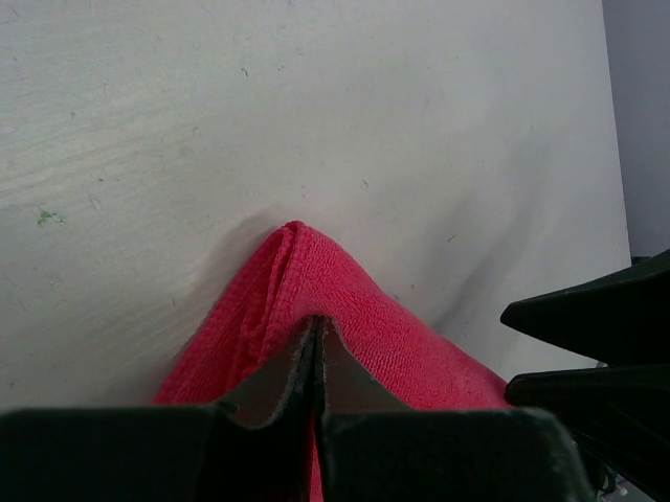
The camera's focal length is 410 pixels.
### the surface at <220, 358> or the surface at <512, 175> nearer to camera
Looks like the surface at <220, 358>.

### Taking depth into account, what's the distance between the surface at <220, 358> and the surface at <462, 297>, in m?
I get 0.174 meters.

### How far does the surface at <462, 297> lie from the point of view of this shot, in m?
Looks like 0.266 meters.

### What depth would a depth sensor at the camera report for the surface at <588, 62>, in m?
Roughly 0.431 meters.

